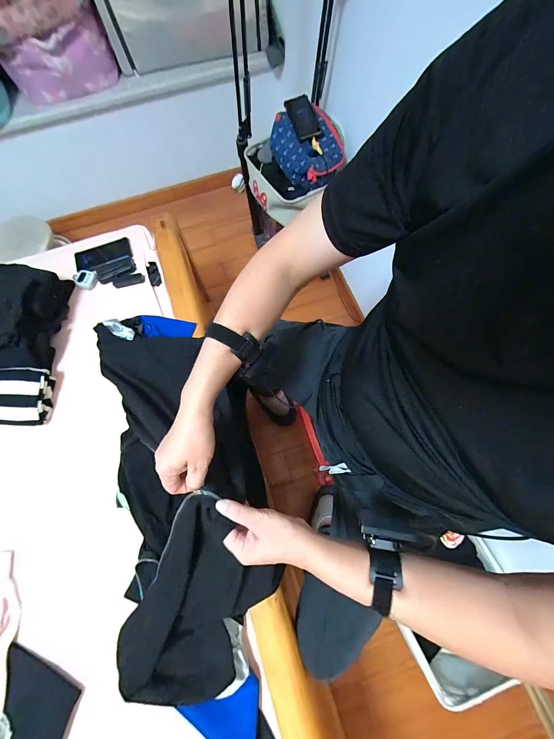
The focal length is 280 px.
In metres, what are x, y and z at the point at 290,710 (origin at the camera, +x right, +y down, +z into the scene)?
(0.023, 0.584, 0.477)

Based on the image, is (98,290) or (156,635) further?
(98,290)

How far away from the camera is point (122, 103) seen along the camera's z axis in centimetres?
115.7

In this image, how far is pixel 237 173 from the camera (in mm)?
1475

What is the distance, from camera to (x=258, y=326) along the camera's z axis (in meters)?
0.374

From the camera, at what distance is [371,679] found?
0.862 metres

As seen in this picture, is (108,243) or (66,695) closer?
(66,695)

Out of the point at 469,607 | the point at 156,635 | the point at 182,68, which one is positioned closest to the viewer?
the point at 469,607

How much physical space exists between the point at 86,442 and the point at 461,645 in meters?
0.764

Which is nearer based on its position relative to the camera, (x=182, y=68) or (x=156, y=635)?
(x=156, y=635)

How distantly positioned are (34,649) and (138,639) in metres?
0.229

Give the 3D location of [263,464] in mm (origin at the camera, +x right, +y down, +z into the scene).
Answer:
(-55, 376, 1101)

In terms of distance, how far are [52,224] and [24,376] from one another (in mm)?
1166

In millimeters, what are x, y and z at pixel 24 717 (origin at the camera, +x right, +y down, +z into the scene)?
(-458, 631, 504)

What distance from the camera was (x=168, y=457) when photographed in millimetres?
358

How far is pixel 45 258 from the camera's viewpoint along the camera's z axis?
814mm

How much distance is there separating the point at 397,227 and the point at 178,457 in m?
0.353

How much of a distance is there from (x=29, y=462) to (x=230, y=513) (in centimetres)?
60.7

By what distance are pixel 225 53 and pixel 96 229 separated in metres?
1.019

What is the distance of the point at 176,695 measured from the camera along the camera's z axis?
18.75 inches

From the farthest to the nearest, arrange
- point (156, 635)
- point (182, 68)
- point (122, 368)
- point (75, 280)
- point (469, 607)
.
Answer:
point (182, 68)
point (75, 280)
point (122, 368)
point (156, 635)
point (469, 607)

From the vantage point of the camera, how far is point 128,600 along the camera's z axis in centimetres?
55.8

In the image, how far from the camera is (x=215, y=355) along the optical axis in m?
0.364
